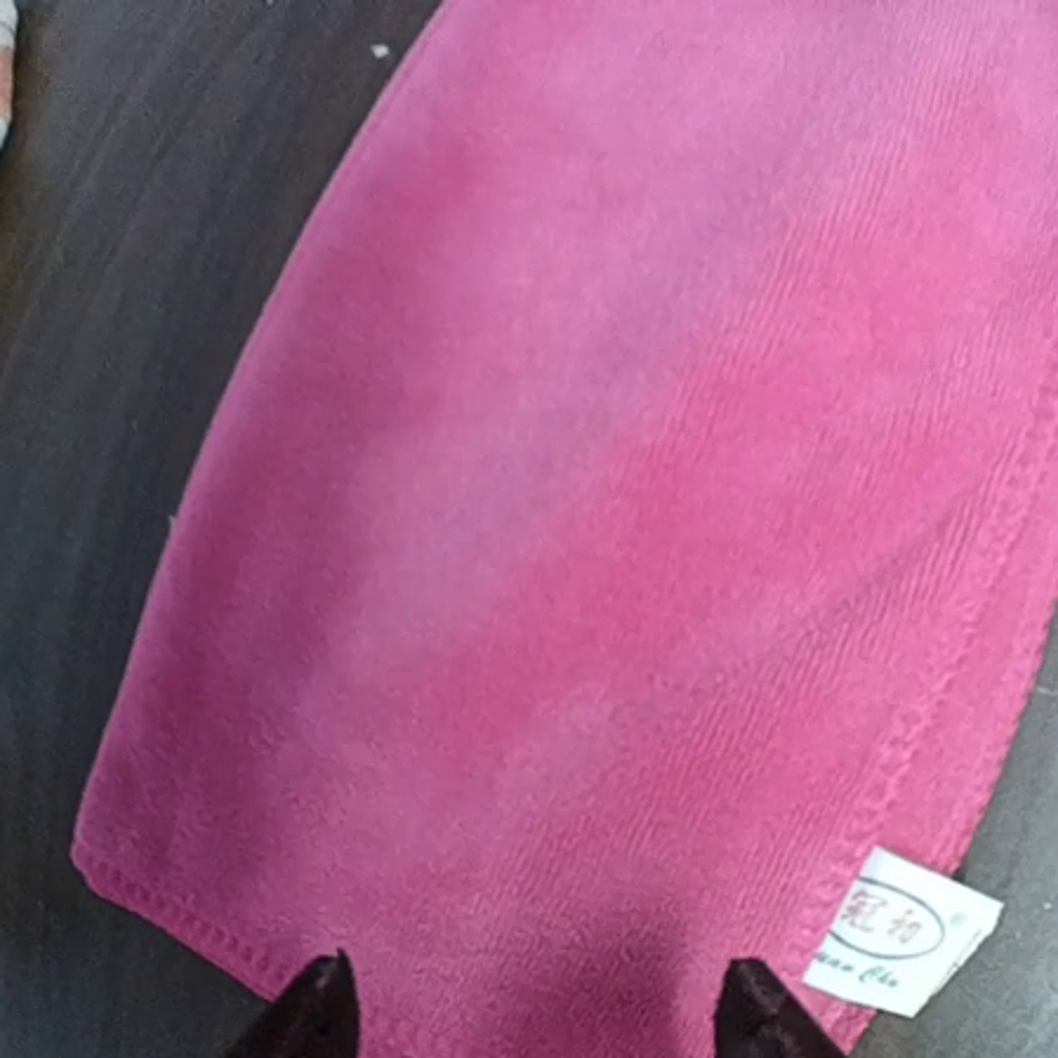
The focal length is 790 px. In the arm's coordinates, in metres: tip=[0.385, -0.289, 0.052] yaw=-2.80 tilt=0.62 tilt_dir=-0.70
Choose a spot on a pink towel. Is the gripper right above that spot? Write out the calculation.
Pink towel: at (630, 519)
Where the gripper would land: (592, 937)
Gap right in the picture ≈ 0.006 m
Gap up in the picture ≈ 0.066 m
Picture right, in the arm's axes = (cos(yaw), sin(yaw)) = (cos(-2.80), sin(-2.80)) = (-0.942, -0.335)
Picture up, in the arm's axes = (-sin(yaw), cos(yaw)) = (0.335, -0.942)
Move = gap right × picture right + gap up × picture up = 0.006 × (-0.942, -0.335) + 0.066 × (0.335, -0.942) = (0.016, -0.064) m
Target = tip + move = (0.385, -0.289) + (0.016, -0.064) = (0.401, -0.353) m
Distance to move = √(0.016² + (-0.064)²) = 0.066 m
Lined up (within 0.02 m)? 0.066 ≥ 0.02, so no
